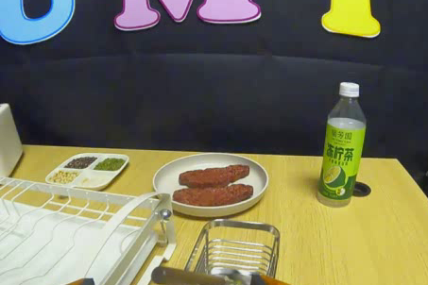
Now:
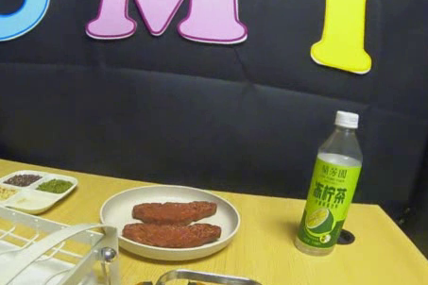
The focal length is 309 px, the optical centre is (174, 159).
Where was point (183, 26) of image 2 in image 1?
[202, 11]
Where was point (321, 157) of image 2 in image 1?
[331, 122]
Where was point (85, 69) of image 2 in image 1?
[119, 58]
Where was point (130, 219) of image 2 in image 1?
[178, 185]
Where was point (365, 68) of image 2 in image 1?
[375, 32]
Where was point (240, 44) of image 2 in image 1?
[256, 22]
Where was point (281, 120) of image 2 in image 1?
[302, 87]
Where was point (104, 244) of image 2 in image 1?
[161, 207]
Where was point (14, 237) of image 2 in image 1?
[90, 211]
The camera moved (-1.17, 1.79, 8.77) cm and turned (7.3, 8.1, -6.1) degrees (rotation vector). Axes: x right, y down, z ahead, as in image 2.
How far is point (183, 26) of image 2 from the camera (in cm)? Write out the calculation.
Match in image 1: (202, 11)
Lens distortion: too large to triangulate
Depth ≈ 58.5 cm
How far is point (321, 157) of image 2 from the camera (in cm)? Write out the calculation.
Match in image 1: (331, 122)
Lens distortion: too large to triangulate
Depth ≈ 35.1 cm
